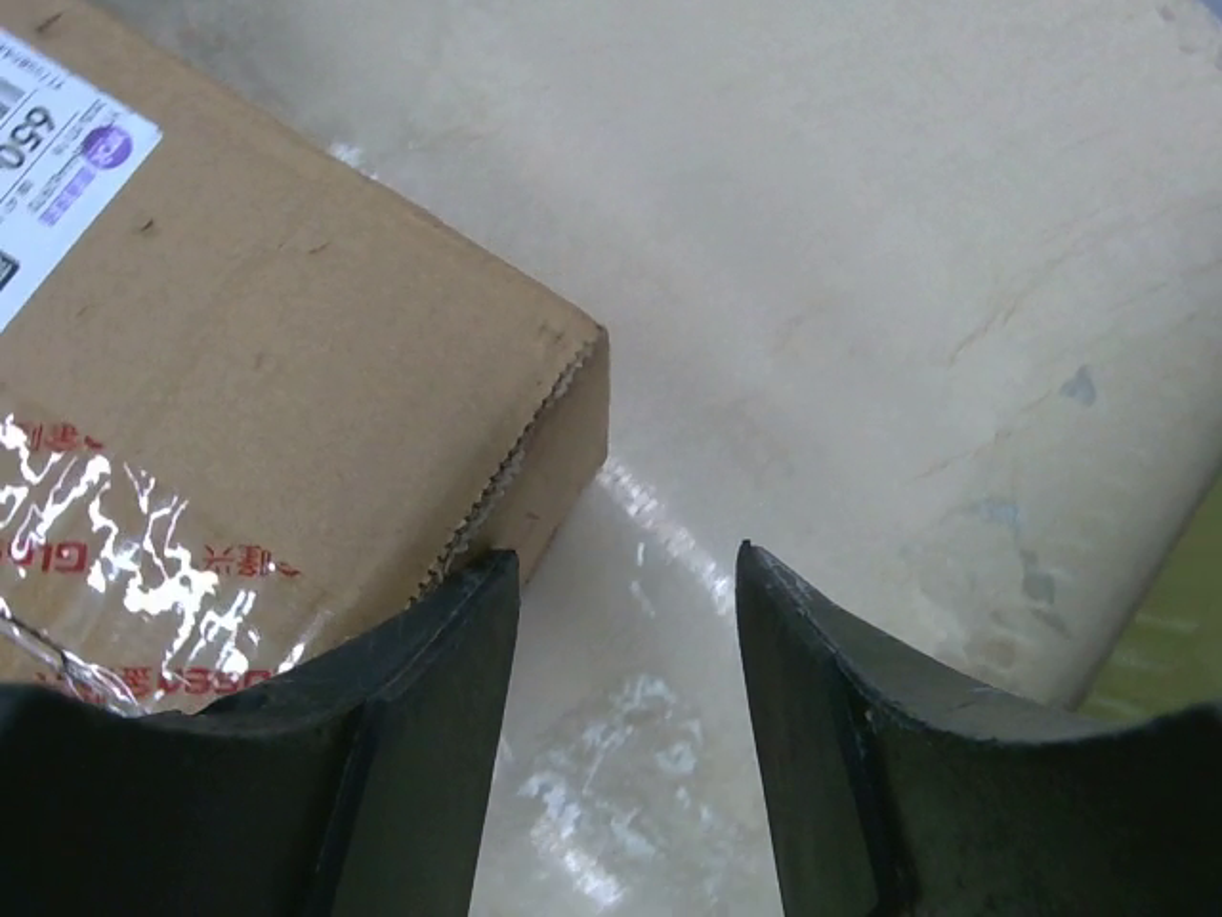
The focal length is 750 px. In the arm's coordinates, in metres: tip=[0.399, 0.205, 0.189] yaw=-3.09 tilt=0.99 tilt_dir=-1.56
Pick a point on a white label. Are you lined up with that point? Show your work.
White label: pixel (73, 144)
Going straight down, the gripper lands at: (601, 556)
Gap right in the image: about -0.099 m
Gap up in the image: about 0.074 m
Image right, in the arm's axes = (cos(yaw), sin(yaw)) = (cos(-3.09), sin(-3.09)) = (-0.999, -0.052)
Image up, in the arm's axes = (-sin(yaw), cos(yaw)) = (0.052, -0.999)
Move = gap right * image right + gap up * image up = -0.099 * (-0.999, -0.052) + 0.074 * (0.052, -0.999) = (0.103, -0.069) m
New position = tip + move = (0.399, 0.205) + (0.103, -0.069) = (0.502, 0.136) m
Length of the move = sqrt(0.103^2 + (-0.069)^2) = 0.124 m
Lined up (within 0.02 m)? 0.124 >= 0.02, so no
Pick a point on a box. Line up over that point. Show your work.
Box: pixel (281, 400)
Going straight down, the gripper lands at: (601, 556)
Gap right in the image: about -0.059 m
Gap up in the image: about 0.027 m
Image right, in the arm's axes = (cos(yaw), sin(yaw)) = (cos(-3.09), sin(-3.09)) = (-0.999, -0.052)
Image up, in the arm's axes = (-sin(yaw), cos(yaw)) = (0.052, -0.999)
Move = gap right * image right + gap up * image up = -0.059 * (-0.999, -0.052) + 0.027 * (0.052, -0.999) = (0.060, -0.024) m
New position = tip + move = (0.399, 0.205) + (0.060, -0.024) = (0.459, 0.181) m
Length of the move = sqrt(0.060^2 + (-0.024)^2) = 0.065 m
Lined up before the move (within 0.02 m)? 0.065 >= 0.02, so no
